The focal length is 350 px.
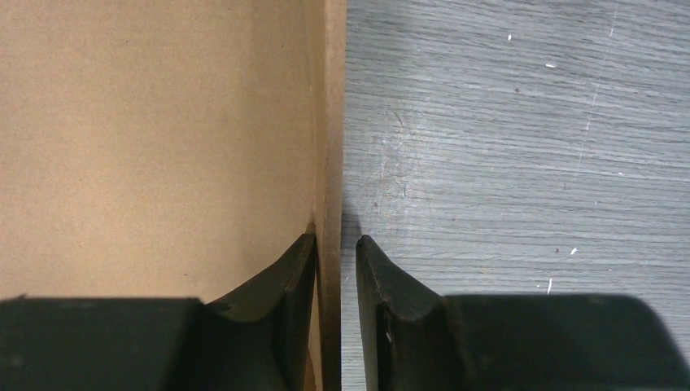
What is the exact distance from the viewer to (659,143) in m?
0.16

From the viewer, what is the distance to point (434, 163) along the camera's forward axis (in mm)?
148

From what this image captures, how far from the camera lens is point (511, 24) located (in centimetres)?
13.3

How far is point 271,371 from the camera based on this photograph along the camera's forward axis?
0.199 feet

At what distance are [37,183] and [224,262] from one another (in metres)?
0.07

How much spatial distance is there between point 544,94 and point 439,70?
47mm

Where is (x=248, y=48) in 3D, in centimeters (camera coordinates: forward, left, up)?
(12.3, 3.2, 5.3)

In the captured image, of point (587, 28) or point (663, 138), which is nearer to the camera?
point (587, 28)

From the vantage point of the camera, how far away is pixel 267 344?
0.06 metres

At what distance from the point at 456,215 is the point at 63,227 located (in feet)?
0.53

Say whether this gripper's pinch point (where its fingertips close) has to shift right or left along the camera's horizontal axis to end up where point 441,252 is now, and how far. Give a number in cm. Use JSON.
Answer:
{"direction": "right", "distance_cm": 5.0}

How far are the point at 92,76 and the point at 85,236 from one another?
0.06m

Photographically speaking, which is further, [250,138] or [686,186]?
[686,186]

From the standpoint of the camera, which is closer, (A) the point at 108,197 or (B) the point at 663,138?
(A) the point at 108,197

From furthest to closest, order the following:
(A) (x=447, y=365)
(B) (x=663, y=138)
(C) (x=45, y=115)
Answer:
(B) (x=663, y=138) > (C) (x=45, y=115) > (A) (x=447, y=365)

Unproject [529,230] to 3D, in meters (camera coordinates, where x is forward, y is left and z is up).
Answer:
(0.165, -0.089, -0.014)

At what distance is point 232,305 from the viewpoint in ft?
0.25

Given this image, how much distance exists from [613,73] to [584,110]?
0.02 metres

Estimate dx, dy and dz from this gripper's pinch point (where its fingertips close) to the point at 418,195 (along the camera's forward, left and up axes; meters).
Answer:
(0.003, -0.037, 0.020)

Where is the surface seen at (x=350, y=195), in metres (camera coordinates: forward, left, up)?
(0.149, -0.004, 0.002)

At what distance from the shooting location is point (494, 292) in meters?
0.17

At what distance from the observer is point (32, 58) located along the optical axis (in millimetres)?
117

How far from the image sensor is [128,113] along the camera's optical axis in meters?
0.12

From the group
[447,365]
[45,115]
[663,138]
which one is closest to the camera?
[447,365]

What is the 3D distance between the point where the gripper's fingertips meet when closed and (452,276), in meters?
0.06

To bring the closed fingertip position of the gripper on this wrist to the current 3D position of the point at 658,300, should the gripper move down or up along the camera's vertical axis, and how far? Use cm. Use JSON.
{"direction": "down", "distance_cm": 3.7}

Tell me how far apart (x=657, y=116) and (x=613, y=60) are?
0.04 metres
